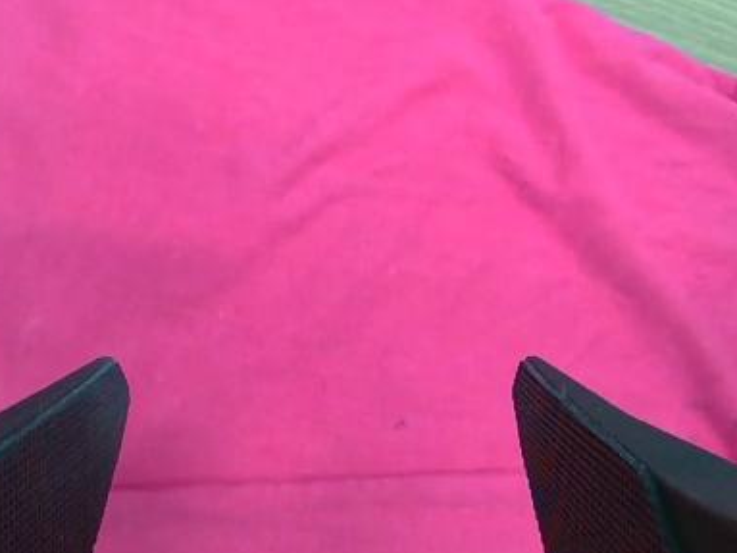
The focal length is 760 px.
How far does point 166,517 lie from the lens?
0.744ft

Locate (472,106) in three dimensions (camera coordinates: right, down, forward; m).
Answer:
(0.043, -0.070, 0.311)

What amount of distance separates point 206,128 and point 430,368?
4.61 inches

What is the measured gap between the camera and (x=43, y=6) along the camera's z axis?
25.0cm

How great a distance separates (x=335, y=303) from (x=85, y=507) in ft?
0.48

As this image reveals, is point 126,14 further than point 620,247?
No

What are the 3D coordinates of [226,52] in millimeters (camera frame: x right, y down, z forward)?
(-52, -81, 273)

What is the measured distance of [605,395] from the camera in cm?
30.4

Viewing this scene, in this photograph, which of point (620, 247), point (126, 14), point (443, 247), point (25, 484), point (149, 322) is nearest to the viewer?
point (25, 484)

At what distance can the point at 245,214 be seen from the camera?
10.29 inches

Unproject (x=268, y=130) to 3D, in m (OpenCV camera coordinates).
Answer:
(-0.036, -0.053, 0.272)

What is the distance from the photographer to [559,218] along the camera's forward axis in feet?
1.04

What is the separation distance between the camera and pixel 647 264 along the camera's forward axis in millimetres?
329

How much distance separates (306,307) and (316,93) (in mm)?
83

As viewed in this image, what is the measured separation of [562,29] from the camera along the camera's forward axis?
34.3 cm

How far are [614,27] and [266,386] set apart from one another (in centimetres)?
23.9

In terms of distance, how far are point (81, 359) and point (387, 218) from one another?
11.9 cm

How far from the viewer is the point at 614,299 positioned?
0.32 meters

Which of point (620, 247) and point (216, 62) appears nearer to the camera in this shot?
point (216, 62)

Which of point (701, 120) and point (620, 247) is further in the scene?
point (701, 120)

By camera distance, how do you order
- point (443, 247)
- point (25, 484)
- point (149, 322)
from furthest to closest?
point (443, 247) → point (149, 322) → point (25, 484)

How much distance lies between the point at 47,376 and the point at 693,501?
195 mm

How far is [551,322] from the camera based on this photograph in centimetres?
30.2
